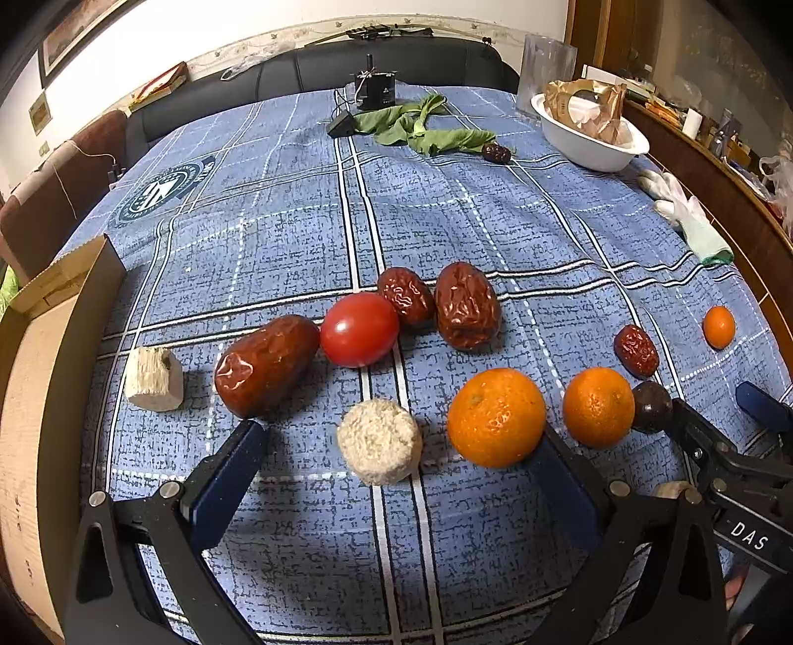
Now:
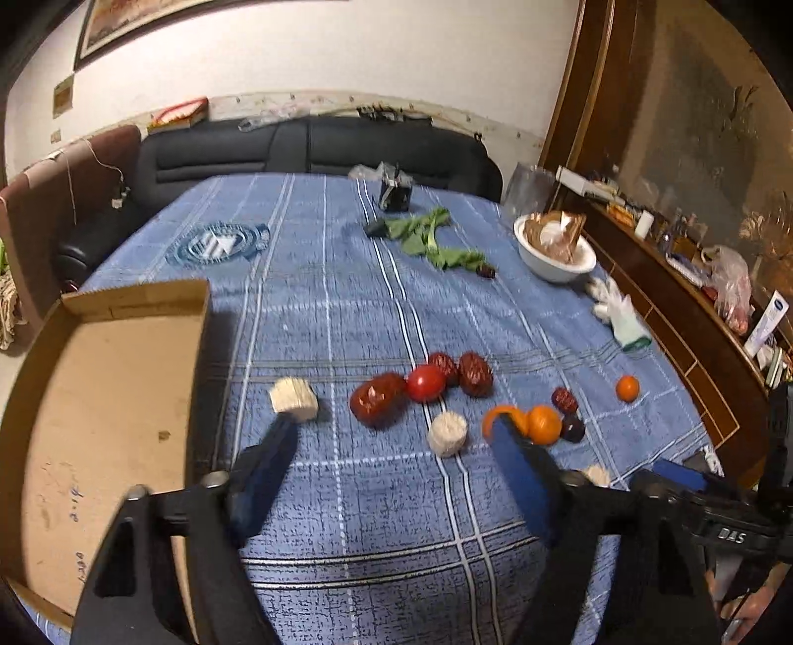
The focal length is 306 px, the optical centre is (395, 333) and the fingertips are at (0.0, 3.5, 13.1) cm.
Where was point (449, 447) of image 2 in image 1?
[373, 480]
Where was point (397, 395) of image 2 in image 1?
[292, 360]
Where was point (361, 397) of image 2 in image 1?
[226, 370]
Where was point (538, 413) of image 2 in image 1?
[592, 384]
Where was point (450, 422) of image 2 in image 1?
[372, 430]
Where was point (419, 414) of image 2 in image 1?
[351, 390]
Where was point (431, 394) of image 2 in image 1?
[371, 351]
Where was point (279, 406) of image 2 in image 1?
[125, 394]
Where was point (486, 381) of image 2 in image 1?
[485, 318]
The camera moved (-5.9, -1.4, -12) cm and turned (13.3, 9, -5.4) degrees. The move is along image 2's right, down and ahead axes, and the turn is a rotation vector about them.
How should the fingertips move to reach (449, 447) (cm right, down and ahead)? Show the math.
Match in image 1: (373, 480)
Lens distortion: small
Without the rotation = (373, 480) rotated by (-13.3, -9, 5.4) degrees = (295, 581)
Parallax in x = 295 − 449 = -154 px
Pixels from centre = 295 − 395 = -100 px
Depth = (focal length × move right − pixels from centre × move ahead) ÷ parallax = (306 × (-5.9) − (-100) × (-12)) ÷ (-154) = (-1805.4 − 1200) ÷ (-154) = -3005.4 ÷ (-154) = 19.5 cm
Right of the camera ≈ 3.7 cm
Down from the camera ≈ 7.7 cm
Offset = (right, down, depth) − fingertips = (3.7, 7.7, 19.5) − (0.0, 3.5, 13.1) = (3.7, 4.2, 6.4) cm
Between the fingers? no
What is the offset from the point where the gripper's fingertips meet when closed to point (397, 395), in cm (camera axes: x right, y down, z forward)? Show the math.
Match in image 1: (292, 360)
Lens distortion: small
Without the rotation = (292, 360) rotated by (-13.3, -9, 5.4) degrees = (222, 425)
Parallax in x = 222 − 397 = -175 px
Pixels from centre = 222 − 395 = -173 px
Depth = (focal length × move right − pixels from centre × move ahead) ÷ parallax = (306 × (-5.9) − (-173) × (-12)) ÷ (-175) = (-1805.4 − 2076) ÷ (-175) = -3881.4 ÷ (-175) = 22.2 cm
Right of the camera = (x − centre x) × depth ÷ focal length = (397 − 395) × 22.2 ÷ 306 = 0.1 cm
Down from the camera = (y − centre y) × depth ÷ focal length = (395 − 333) × 22.2 ÷ 306 = 4.5 cm
Offset = (right, down, depth) − fingertips = (0.1, 4.5, 22.2) − (0.0, 3.5, 13.1) = (0.1, 1.0, 9.1) cm
Between the fingers? no
